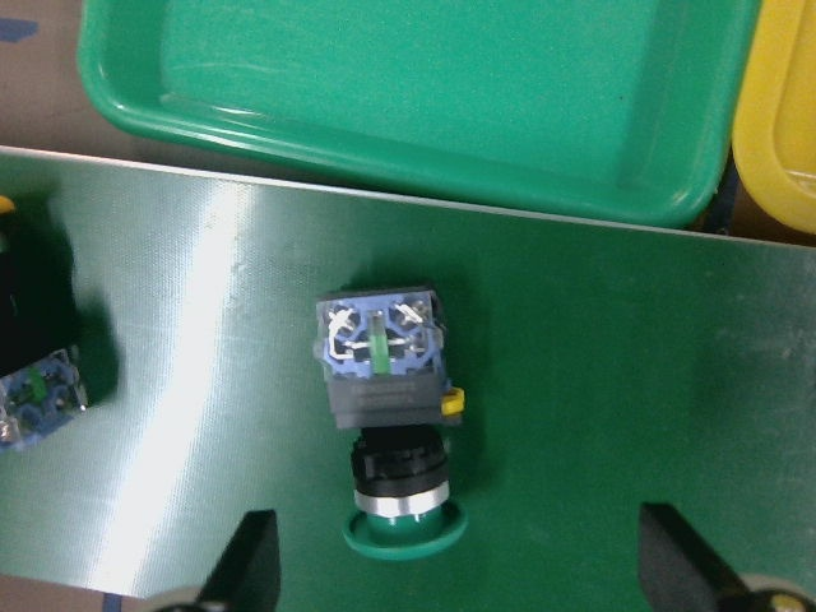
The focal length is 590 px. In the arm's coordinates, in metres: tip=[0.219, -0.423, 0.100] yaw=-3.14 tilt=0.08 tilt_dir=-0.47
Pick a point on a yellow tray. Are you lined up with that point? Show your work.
Yellow tray: pixel (774, 101)
Going straight down, the gripper lands at: (454, 493)
Offset right in the picture ≈ 0.117 m
Offset up in the picture ≈ 0.124 m
Picture right, in the arm's axes = (cos(yaw), sin(yaw)) = (cos(-3.14), sin(-3.14)) = (-1.000, -0.002)
Picture up, in the arm's axes = (-sin(yaw), cos(yaw)) = (0.002, -1.000)
Move = offset right * picture right + offset up * picture up = 0.117 * (-1.000, -0.002) + 0.124 * (0.002, -1.000) = (-0.117, -0.124) m
Goal = tip + move = (0.219, -0.423) + (-0.117, -0.124) = (0.102, -0.547) m
Length of the move = sqrt((-0.117)^2 + (-0.124)^2) = 0.170 m
Lined up (within 0.02 m)? 0.170 >= 0.02, so no
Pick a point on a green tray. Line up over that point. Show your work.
Green tray: pixel (582, 109)
Going straight down, the gripper lands at: (454, 493)
Offset right in the picture ≈ 0.054 m
Offset up in the picture ≈ 0.131 m
Picture right, in the arm's axes = (cos(yaw), sin(yaw)) = (cos(-3.14), sin(-3.14)) = (-1.000, -0.002)
Picture up, in the arm's axes = (-sin(yaw), cos(yaw)) = (0.002, -1.000)
Move = offset right * picture right + offset up * picture up = 0.054 * (-1.000, -0.002) + 0.131 * (0.002, -1.000) = (-0.054, -0.131) m
Goal = tip + move = (0.219, -0.423) + (-0.054, -0.131) = (0.165, -0.554) m
Length of the move = sqrt((-0.054)^2 + (-0.131)^2) = 0.142 m
Already lined up (within 0.02 m)? 0.142 >= 0.02, so no
